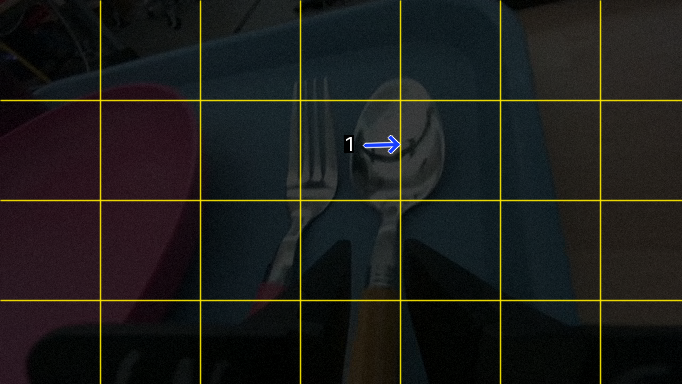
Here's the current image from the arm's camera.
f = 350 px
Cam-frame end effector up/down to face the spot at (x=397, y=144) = Up.
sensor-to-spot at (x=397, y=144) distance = 142 millimeters.
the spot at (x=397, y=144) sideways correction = Right 12 millimeters.
